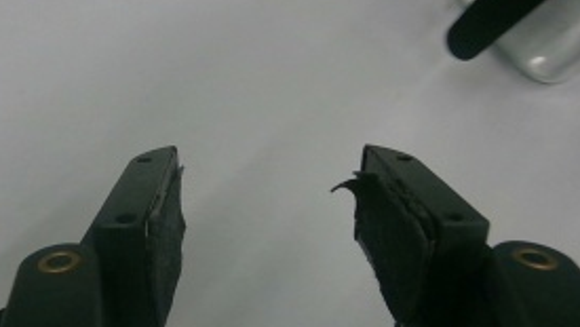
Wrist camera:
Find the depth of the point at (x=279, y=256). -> 15.7 cm
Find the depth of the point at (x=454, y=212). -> 8.2 cm
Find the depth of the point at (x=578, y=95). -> 21.2 cm
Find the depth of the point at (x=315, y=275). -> 15.7 cm
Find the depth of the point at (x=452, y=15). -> 21.2 cm
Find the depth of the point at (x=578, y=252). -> 18.4 cm
